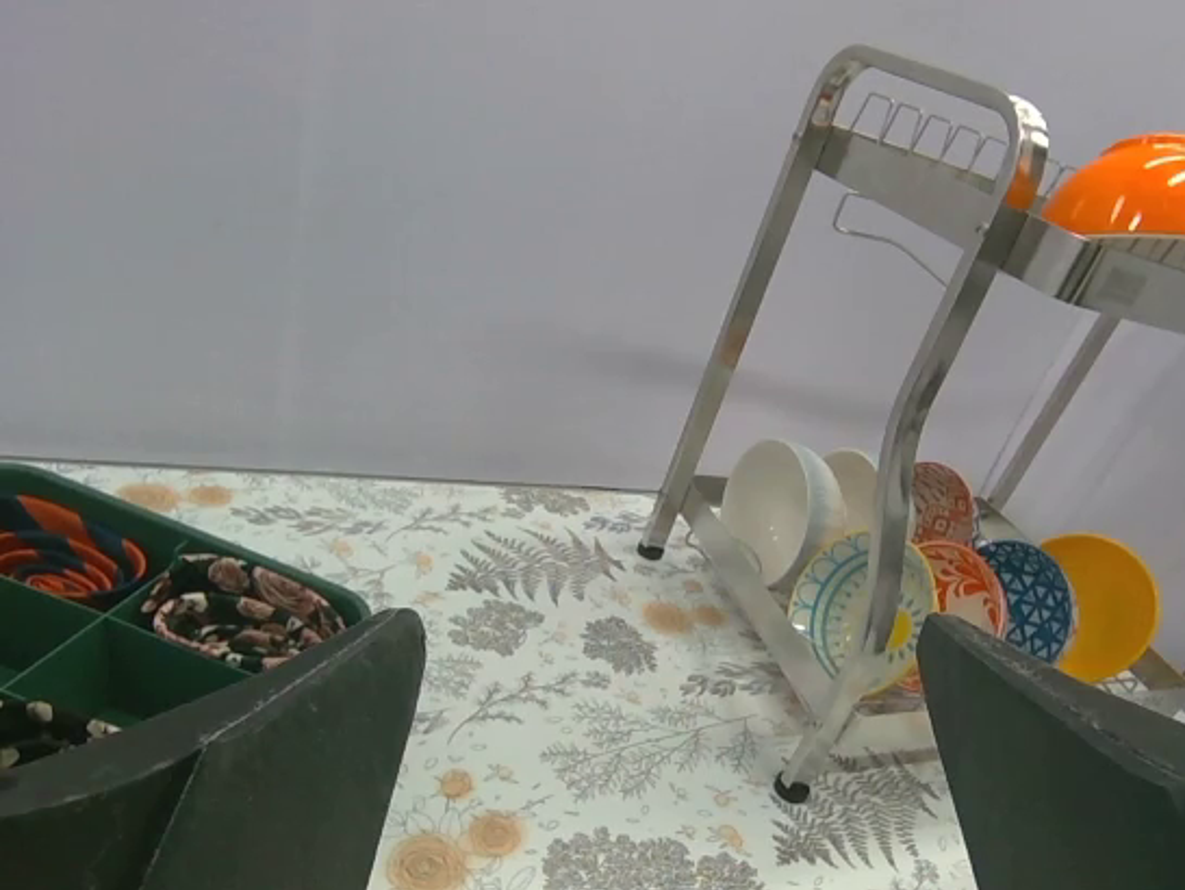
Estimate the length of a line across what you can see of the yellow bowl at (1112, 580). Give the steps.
True size ≈ 11.7 cm
Edge pixels: (1095, 535), (1115, 675)
Size in pixels = √((1115 - 1095)² + (675 - 535)²) = 141 px
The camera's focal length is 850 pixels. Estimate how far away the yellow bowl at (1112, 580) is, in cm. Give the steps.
Depth = focal length × true size / size in pixels = 850 × 11.7 / 141 = 70.5 cm
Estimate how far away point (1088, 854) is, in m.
0.090
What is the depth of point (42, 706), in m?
0.360
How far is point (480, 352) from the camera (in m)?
0.717
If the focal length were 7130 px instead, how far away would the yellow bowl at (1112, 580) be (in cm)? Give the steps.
Depth = focal length × true size / size in pixels = 7130 × 11.7 / 141 = 591.6 cm
